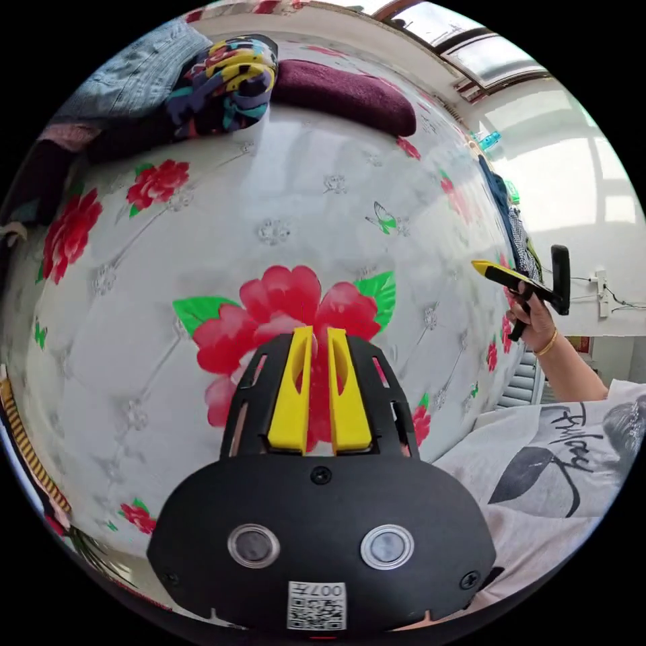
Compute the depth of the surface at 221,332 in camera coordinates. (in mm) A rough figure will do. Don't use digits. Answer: One hundred sixty-eight millimetres
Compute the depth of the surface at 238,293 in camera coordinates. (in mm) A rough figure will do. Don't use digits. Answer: One hundred seventy-six millimetres
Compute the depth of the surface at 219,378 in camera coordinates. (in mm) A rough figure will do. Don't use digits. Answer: One hundred sixty-six millimetres
